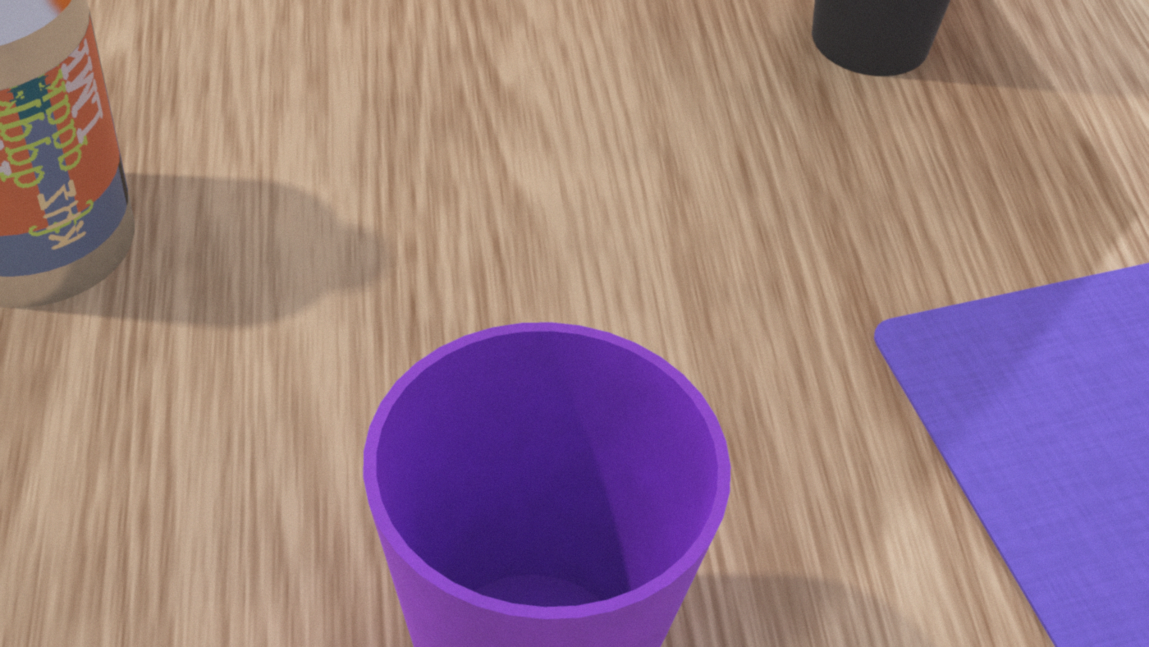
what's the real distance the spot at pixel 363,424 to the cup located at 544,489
85 millimeters
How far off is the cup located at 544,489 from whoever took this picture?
427 millimeters
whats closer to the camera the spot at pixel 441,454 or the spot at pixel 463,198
the spot at pixel 441,454
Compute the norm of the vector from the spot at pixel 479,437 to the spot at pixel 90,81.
176 millimeters
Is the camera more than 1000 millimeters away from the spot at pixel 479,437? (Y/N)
N
